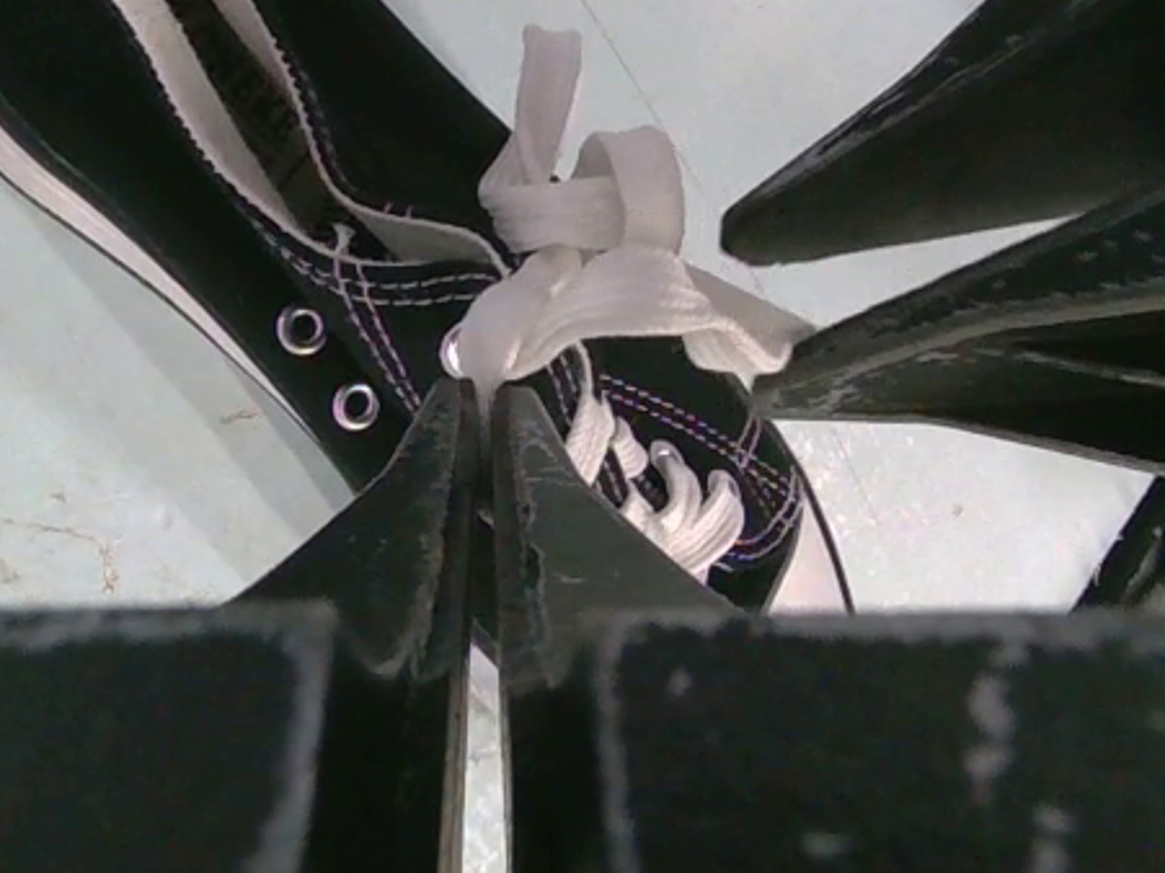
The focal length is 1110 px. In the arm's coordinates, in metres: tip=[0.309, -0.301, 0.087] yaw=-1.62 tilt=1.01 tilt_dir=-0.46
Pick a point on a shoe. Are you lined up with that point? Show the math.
Shoe: at (164, 63)
Going straight down, the gripper lands at: (375, 385)
Error right in the image ~ -0.036 m
Error up in the image ~ 0.046 m
Image right, in the arm's axes = (cos(yaw), sin(yaw)) = (cos(-1.62), sin(-1.62)) = (-0.049, -0.999)
Image up, in the arm's axes = (-sin(yaw), cos(yaw)) = (0.999, -0.049)
Move = error right * image right + error up * image up = -0.036 * (-0.049, -0.999) + 0.046 * (0.999, -0.049) = (0.048, 0.034) m
Goal = tip + move = (0.309, -0.301) + (0.048, 0.034) = (0.357, -0.267) m
Length of the move = sqrt(0.048**2 + 0.034**2) = 0.059 m
Lined up (within 0.02 m)? 0.059 >= 0.02, so no
